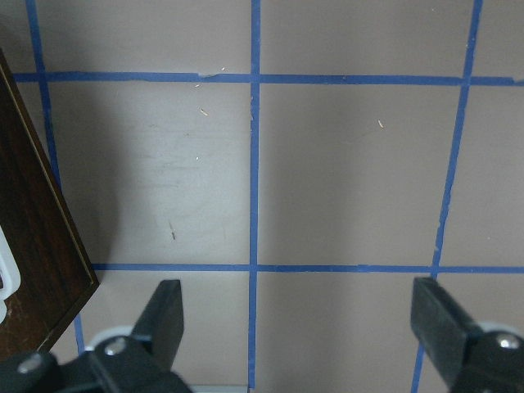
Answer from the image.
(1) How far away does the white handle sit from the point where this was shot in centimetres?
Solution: 30.7 centimeters
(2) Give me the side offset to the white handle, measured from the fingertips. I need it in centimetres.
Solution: 22.2 centimeters left
